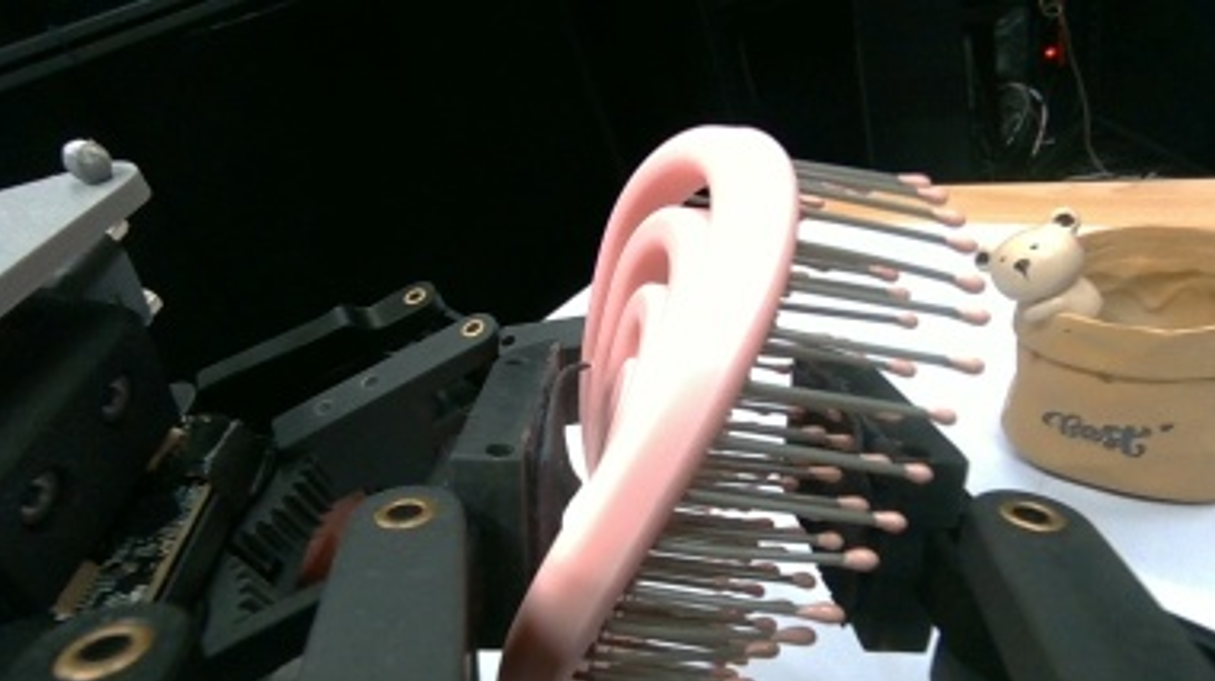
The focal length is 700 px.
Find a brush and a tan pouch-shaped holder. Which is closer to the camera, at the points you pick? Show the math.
Brush: at (685, 532), depth ≈ 8.4 cm
Tan pouch-shaped holder: at (1149, 382), depth ≈ 22.0 cm
Compare the depths: 8.4 < 22.0
Closer to the camera: brush
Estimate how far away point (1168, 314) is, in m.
0.26
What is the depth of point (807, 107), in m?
1.44
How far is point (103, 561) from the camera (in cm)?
11.8
